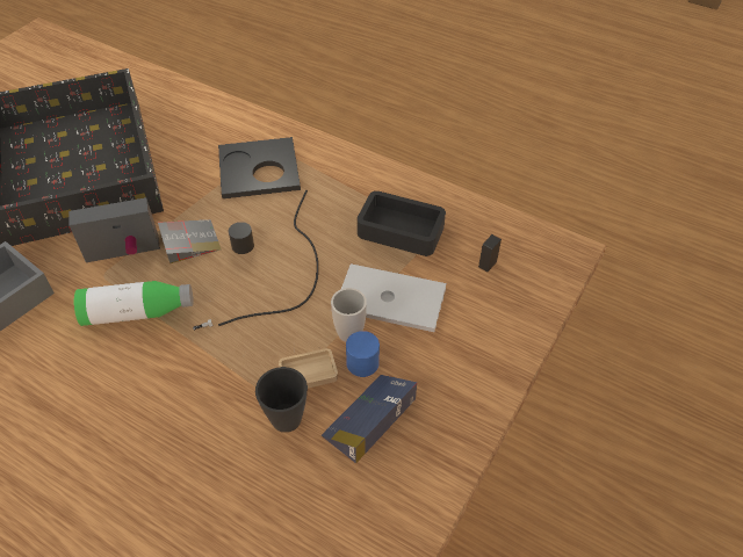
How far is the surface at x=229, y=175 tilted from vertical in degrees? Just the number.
89
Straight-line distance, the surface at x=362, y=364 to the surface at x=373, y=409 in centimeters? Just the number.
6.1
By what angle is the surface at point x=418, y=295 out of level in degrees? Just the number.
0
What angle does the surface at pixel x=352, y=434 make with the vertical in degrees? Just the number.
54
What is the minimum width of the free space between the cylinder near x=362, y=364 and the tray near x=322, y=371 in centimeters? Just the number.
1.5
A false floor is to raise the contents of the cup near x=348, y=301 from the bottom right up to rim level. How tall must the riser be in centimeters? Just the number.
6.2
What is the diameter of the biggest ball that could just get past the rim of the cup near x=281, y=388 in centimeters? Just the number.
5.4
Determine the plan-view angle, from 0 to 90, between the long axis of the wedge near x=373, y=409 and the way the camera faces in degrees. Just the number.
40
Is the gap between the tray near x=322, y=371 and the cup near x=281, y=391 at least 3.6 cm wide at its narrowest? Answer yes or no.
No.
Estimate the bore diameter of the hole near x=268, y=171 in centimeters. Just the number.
5.1
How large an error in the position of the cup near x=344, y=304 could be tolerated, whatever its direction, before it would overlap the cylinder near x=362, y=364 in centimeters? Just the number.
0.8
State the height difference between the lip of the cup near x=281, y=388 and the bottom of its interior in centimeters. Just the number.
6.2
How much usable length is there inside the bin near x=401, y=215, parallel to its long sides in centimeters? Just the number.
10.3
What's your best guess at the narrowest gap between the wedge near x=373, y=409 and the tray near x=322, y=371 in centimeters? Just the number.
3.7
